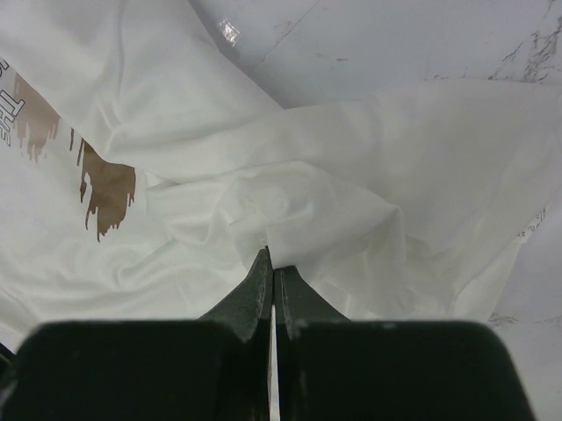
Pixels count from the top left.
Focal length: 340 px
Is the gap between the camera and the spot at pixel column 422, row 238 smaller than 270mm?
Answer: Yes.
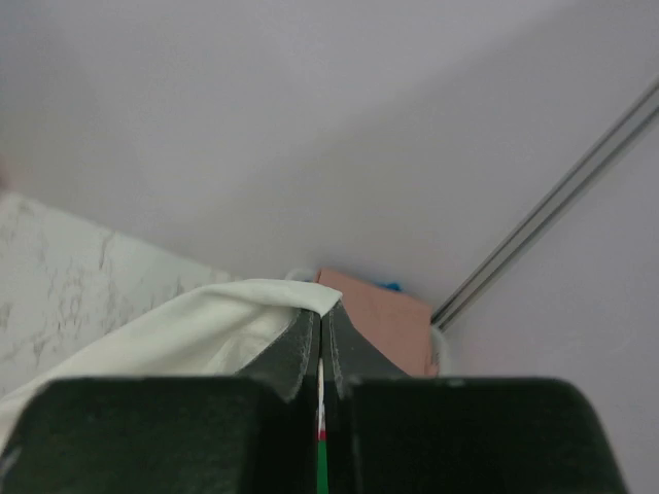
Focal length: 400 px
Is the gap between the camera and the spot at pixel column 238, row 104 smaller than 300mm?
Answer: No.
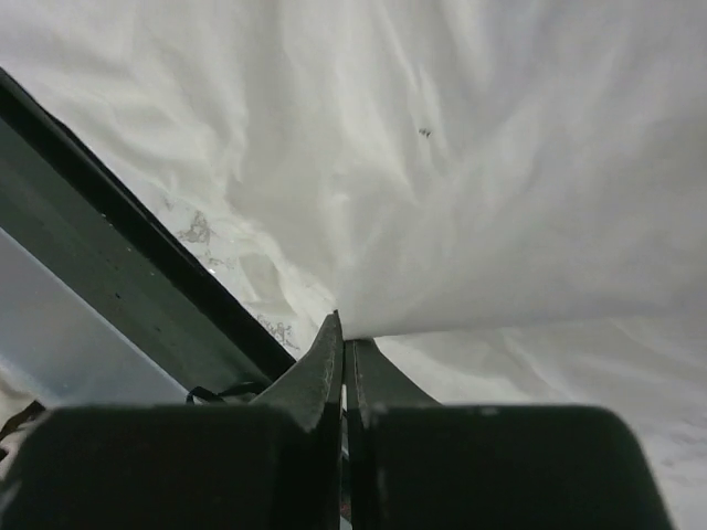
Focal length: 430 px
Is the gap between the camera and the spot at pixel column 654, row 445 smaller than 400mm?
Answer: Yes.
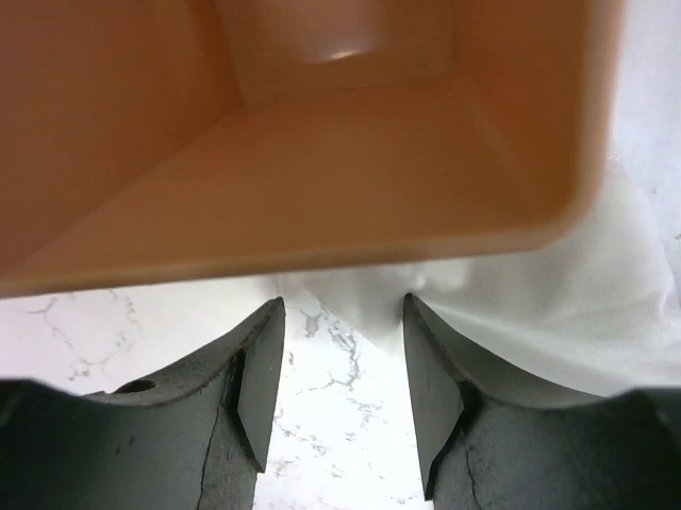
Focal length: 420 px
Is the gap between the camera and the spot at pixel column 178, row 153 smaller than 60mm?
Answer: No.
